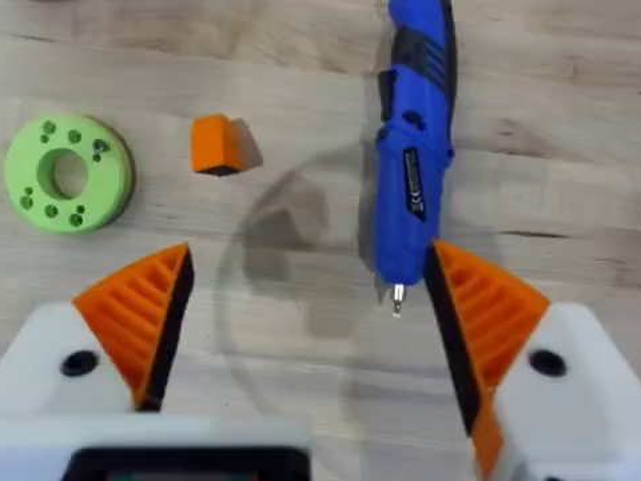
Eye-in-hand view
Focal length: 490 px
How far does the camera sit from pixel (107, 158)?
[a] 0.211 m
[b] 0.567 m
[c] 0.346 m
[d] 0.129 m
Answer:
c
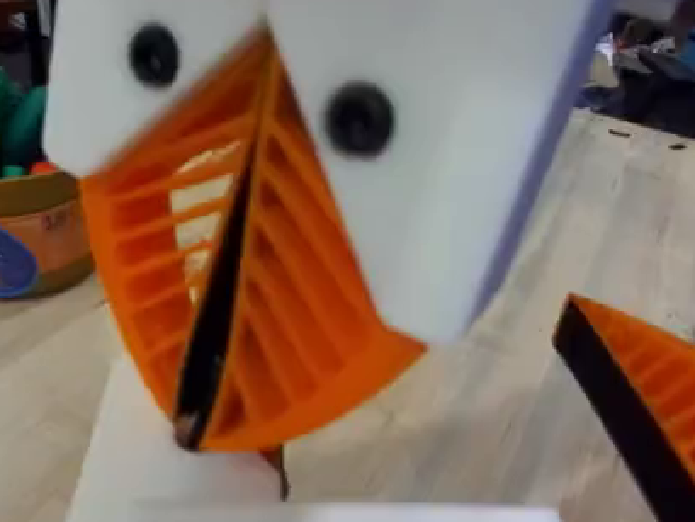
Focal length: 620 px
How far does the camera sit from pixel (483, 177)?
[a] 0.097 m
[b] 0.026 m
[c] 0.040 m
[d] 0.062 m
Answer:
a
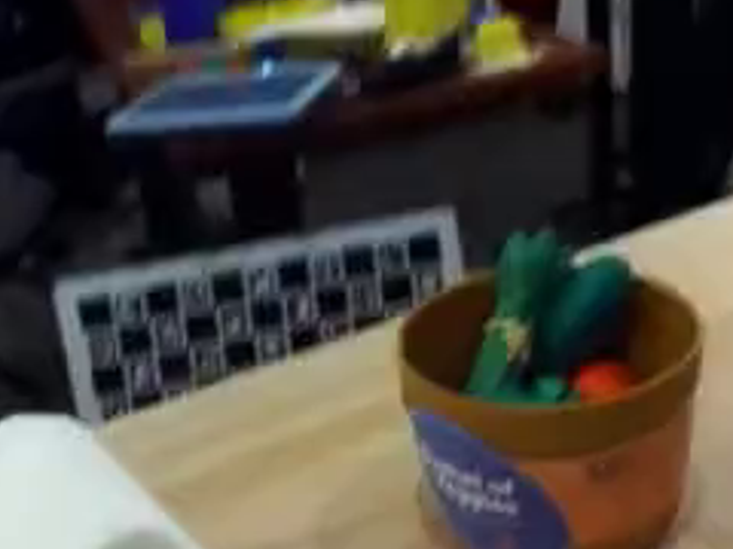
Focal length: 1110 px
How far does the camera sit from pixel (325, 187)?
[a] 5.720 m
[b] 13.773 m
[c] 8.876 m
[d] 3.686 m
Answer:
d
